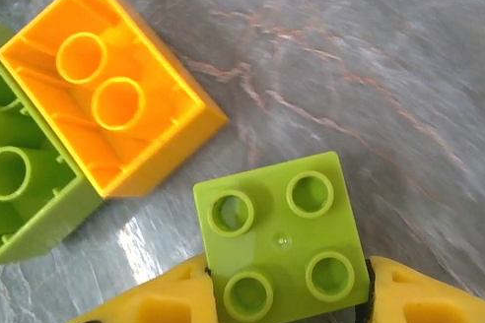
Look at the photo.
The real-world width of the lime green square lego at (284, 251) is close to 3 centimetres.
